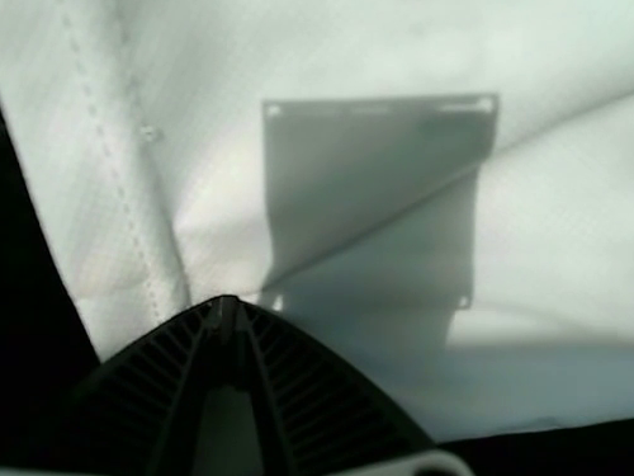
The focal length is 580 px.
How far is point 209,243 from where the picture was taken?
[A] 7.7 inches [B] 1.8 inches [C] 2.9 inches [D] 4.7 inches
[D]
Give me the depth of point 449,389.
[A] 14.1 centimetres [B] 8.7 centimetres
[A]
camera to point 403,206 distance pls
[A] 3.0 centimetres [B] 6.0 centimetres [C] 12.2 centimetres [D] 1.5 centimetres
[C]
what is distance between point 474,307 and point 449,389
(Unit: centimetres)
2.2 centimetres.
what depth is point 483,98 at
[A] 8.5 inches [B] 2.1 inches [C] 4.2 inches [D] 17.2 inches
[C]
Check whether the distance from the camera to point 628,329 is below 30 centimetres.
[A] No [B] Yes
[B]
